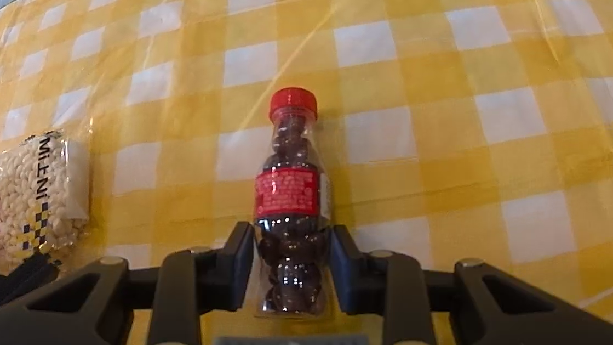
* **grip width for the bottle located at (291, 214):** 2.6 centimeters
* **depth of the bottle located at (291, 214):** 13.4 centimeters
